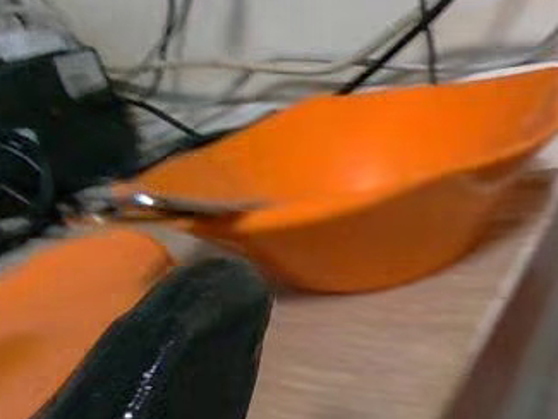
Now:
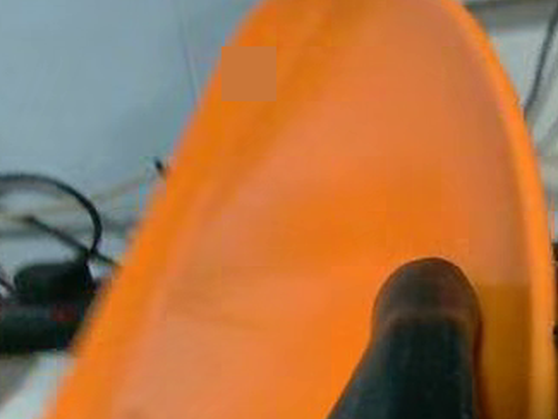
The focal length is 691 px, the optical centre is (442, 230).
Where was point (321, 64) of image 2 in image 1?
out of view
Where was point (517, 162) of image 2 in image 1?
moved
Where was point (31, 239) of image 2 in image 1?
out of view
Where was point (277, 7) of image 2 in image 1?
out of view
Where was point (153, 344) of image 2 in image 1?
out of view
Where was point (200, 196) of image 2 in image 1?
out of view
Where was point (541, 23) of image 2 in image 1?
out of view
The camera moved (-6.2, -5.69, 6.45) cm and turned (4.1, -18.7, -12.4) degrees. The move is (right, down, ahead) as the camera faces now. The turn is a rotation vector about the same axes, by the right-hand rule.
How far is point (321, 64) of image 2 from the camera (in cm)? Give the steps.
Same point in image 1: out of view, so can't triangulate
Depth: about 17.7 cm
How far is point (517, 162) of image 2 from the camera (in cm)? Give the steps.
Same point in image 1: it moved, so can't triangulate
Depth: about 9.1 cm
